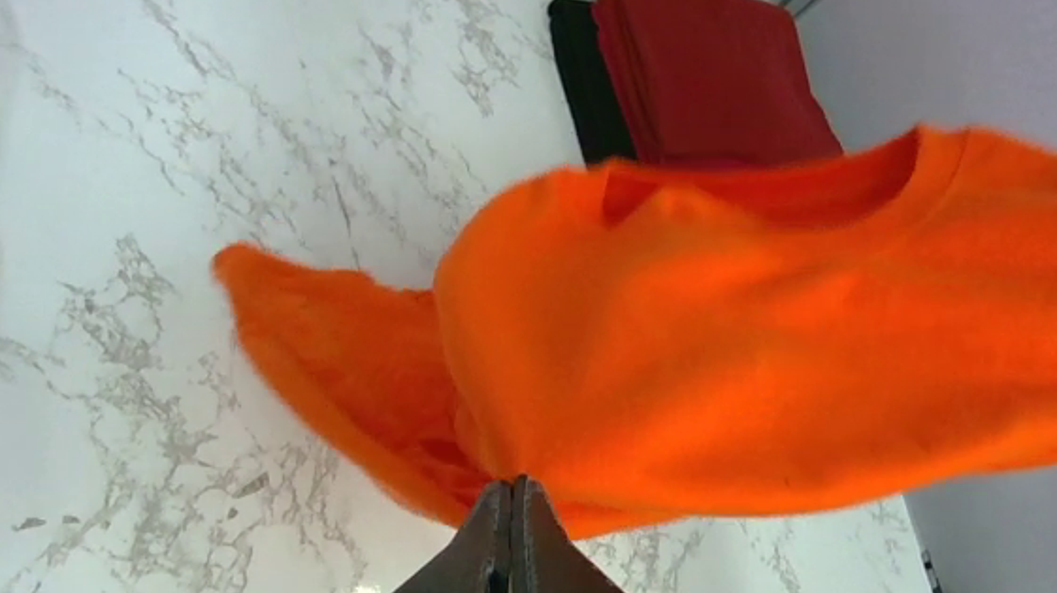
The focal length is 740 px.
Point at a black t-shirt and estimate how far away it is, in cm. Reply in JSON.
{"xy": [585, 85], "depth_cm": 67.5}
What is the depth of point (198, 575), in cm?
46.6
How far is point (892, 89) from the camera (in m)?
0.773
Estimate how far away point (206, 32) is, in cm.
54.4
